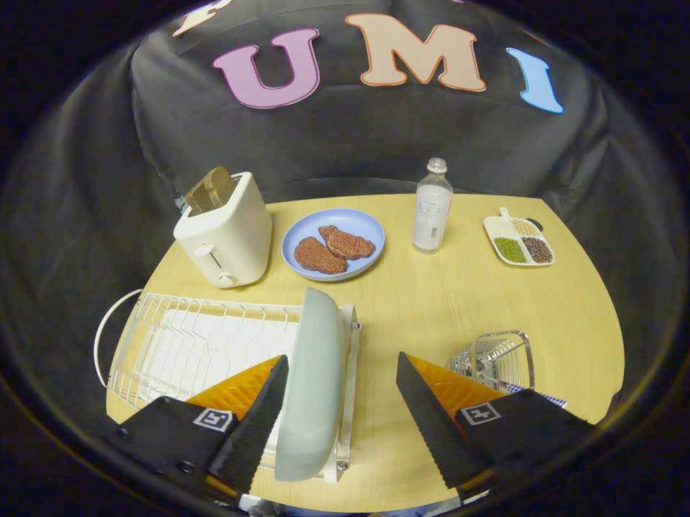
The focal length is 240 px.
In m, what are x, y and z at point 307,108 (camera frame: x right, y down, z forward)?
(-0.107, -0.489, 0.532)

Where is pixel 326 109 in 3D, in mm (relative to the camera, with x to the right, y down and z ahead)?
(-52, -481, 532)

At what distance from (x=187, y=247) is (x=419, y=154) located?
0.650m

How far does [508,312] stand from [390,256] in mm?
246

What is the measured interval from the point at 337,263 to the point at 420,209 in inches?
7.02

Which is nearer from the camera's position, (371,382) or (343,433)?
(343,433)

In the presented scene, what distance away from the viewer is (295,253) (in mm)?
453

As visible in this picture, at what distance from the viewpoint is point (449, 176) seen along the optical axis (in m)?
0.645

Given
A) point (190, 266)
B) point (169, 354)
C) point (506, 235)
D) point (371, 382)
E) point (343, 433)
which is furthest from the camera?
point (190, 266)

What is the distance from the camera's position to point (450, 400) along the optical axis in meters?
0.076

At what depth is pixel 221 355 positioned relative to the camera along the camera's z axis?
31.9 cm

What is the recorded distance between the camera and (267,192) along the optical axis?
788 millimetres

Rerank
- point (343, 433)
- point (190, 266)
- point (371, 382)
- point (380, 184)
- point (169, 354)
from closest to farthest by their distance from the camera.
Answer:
point (343, 433) → point (371, 382) → point (169, 354) → point (190, 266) → point (380, 184)

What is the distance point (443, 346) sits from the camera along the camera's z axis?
0.969 feet

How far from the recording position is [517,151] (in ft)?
1.626

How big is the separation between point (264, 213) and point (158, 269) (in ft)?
1.260

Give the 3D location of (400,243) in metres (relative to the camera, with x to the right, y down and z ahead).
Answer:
(0.111, -0.036, 0.459)

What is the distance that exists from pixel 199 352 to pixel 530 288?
614 mm

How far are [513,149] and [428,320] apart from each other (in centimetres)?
64.4

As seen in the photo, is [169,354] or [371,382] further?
[169,354]

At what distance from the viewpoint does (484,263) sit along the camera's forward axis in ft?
1.285

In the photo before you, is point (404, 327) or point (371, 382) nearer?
point (371, 382)

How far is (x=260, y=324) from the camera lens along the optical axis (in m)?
0.357
